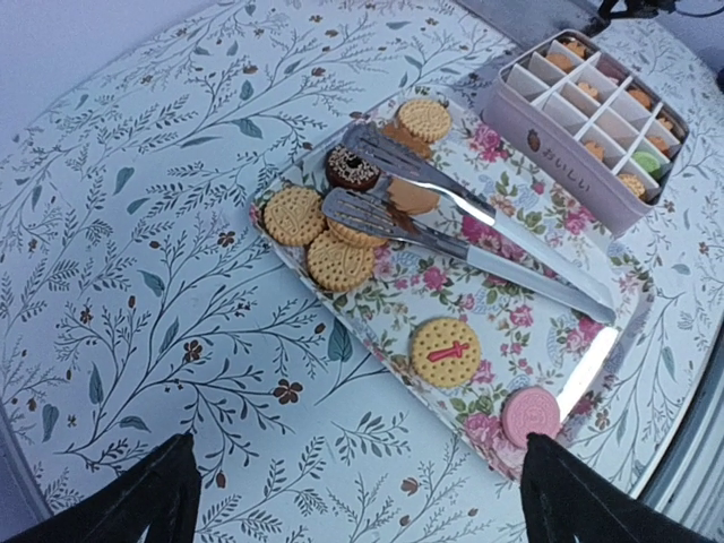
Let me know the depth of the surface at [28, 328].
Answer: 0.254 metres
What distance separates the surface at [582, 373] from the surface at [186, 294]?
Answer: 0.307 metres
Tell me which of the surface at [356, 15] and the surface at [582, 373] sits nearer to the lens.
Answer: the surface at [582, 373]
